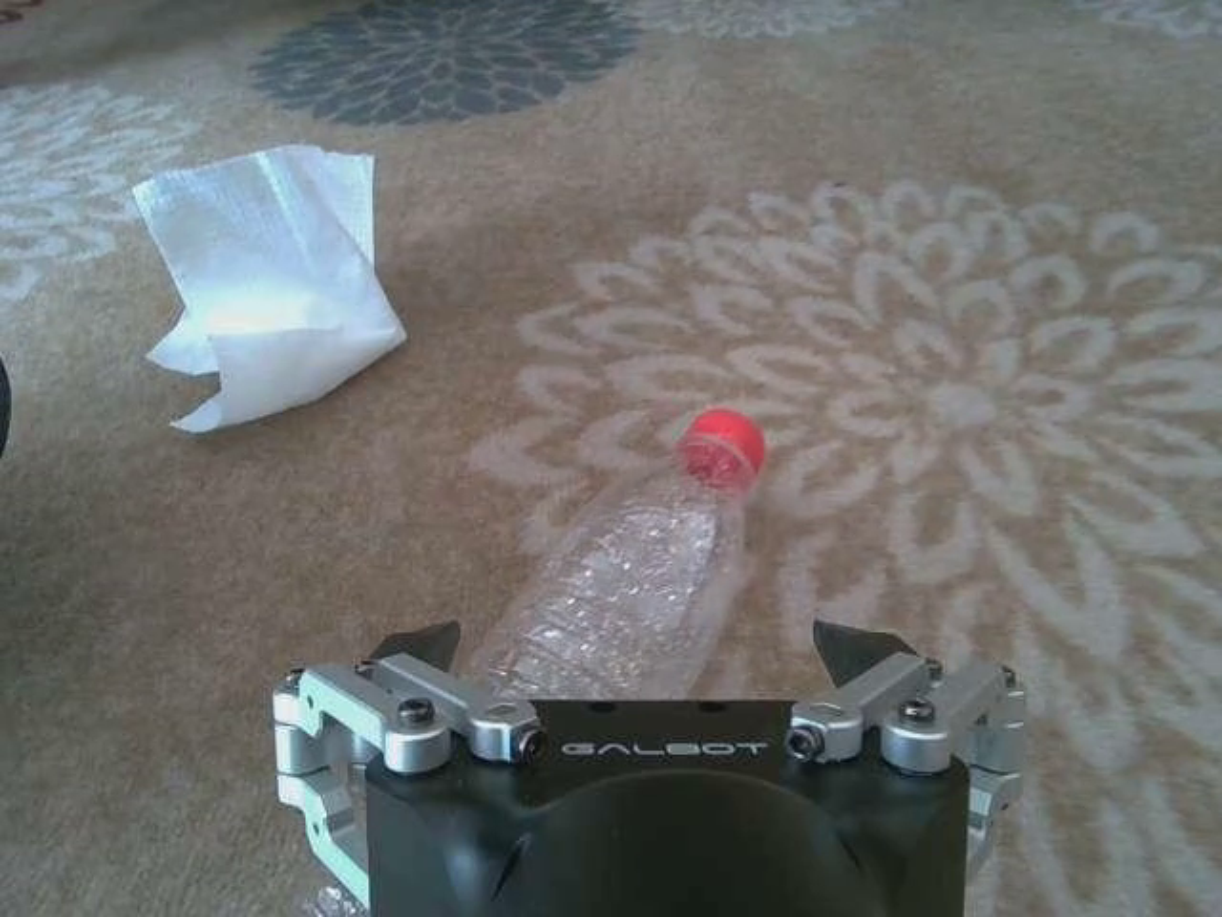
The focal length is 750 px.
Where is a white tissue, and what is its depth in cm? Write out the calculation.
Location: (260, 234)
Opposite edges: (242, 156), (288, 408)
Size in the image = sqrt((288 - 242)**2 + (408 - 156)**2) = 256 px
True size ~ 11.9 cm
Depth = focal length * true size / size in the image = 750 * 11.9 / 256 = 34.9 cm
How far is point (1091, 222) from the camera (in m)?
0.450
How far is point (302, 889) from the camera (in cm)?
22.3
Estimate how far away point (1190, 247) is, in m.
0.428
